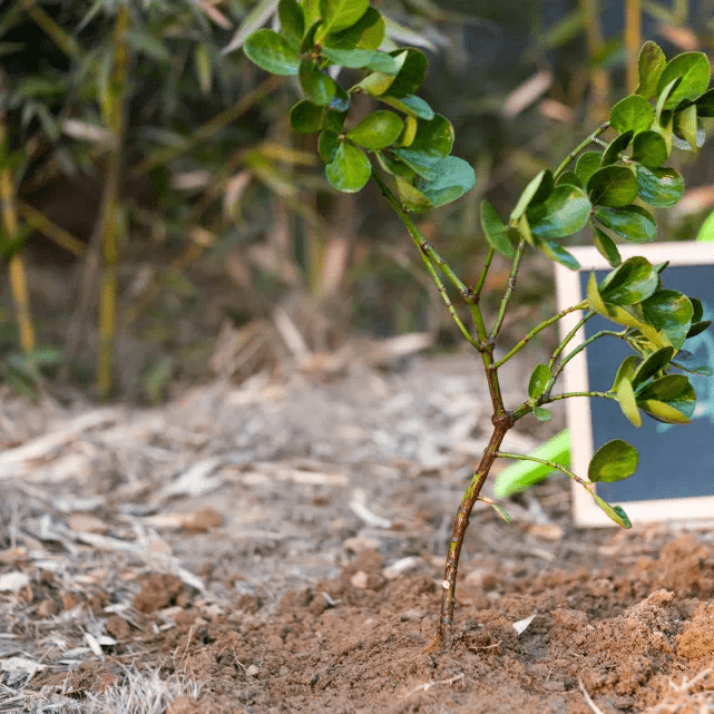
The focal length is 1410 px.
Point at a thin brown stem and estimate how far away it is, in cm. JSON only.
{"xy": [461, 529], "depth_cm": 79.8}
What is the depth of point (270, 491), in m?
1.094
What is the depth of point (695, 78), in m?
0.740
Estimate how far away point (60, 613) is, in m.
0.897
